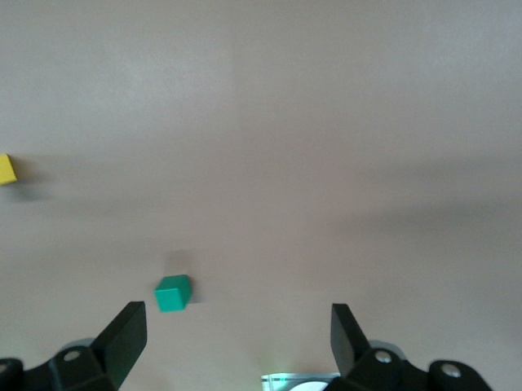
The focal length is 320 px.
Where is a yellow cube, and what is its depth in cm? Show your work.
Pixel: (6, 169)
Endpoints: (9, 155), (9, 183)
Span in pixels = 183 - 155 = 28 px
Real span ≈ 5.2 cm
Depth = focal length * real span / span in pixels = 320 * 5.2 / 28 = 59.4 cm
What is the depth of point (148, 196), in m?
0.578
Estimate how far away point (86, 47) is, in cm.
51.4
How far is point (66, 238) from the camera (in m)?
0.615
